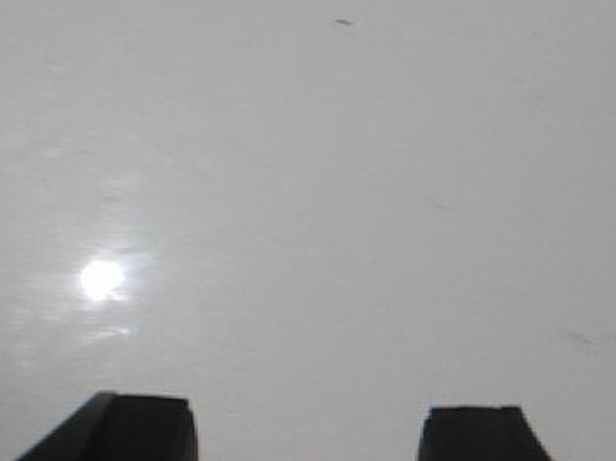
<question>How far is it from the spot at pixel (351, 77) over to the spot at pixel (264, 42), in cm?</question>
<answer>The estimated distance from the spot at pixel (264, 42) to the spot at pixel (351, 77) is 5.4 cm.</answer>
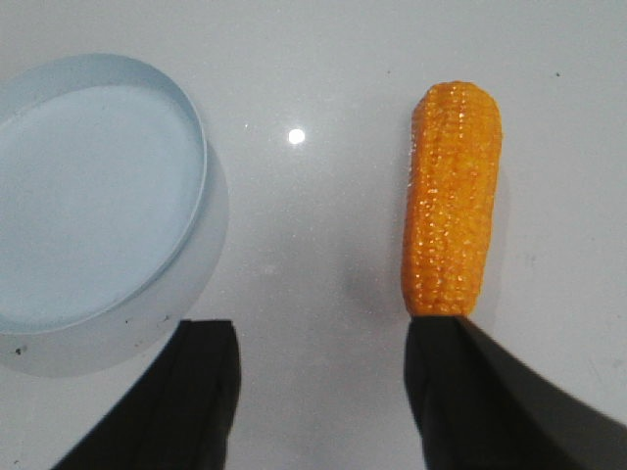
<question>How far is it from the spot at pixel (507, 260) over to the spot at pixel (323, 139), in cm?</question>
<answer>The estimated distance from the spot at pixel (323, 139) to the spot at pixel (507, 260) is 12.6 cm.</answer>
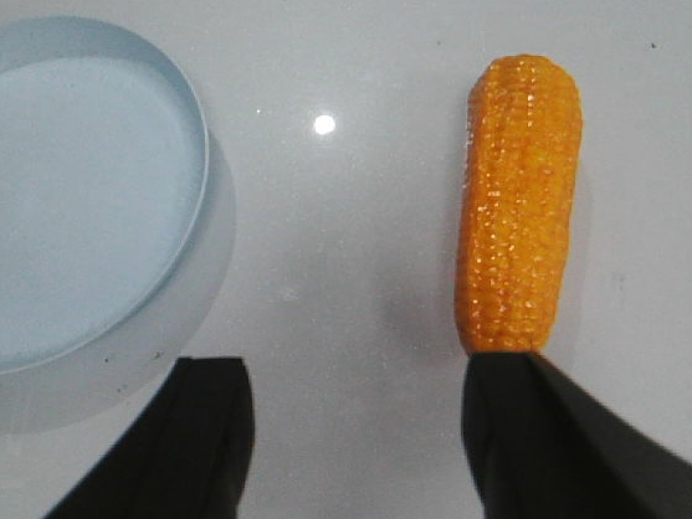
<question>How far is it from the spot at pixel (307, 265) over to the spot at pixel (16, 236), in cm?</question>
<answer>The estimated distance from the spot at pixel (16, 236) to the spot at pixel (307, 265) is 14.5 cm.</answer>
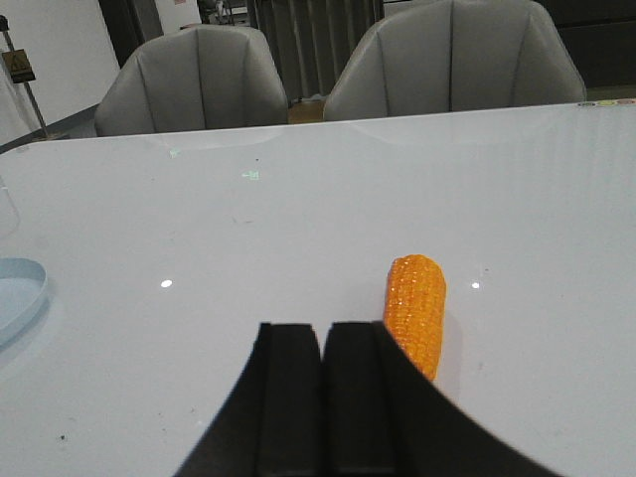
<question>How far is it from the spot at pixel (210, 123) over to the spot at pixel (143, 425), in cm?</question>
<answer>The estimated distance from the spot at pixel (143, 425) to the spot at pixel (210, 123) is 101.5 cm.</answer>
